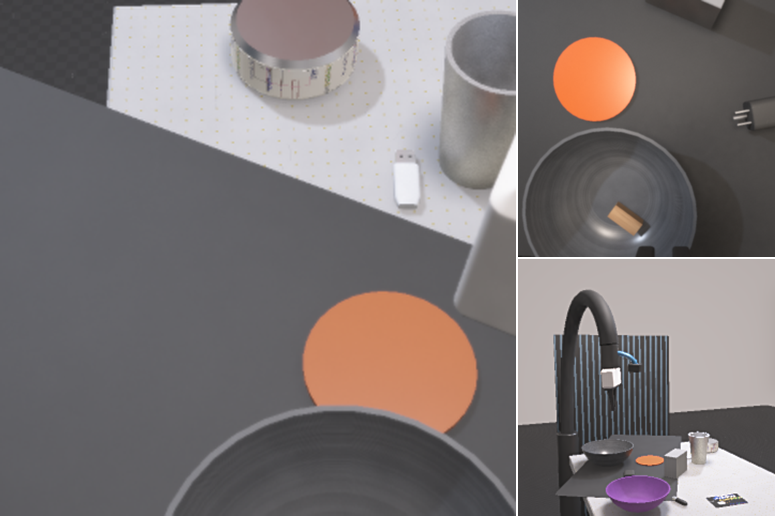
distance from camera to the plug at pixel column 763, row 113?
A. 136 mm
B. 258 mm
B
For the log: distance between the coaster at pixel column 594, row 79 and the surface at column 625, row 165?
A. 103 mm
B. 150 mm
A
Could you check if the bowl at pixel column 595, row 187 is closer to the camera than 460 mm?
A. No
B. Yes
B
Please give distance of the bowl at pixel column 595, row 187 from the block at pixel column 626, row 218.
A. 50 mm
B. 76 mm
A
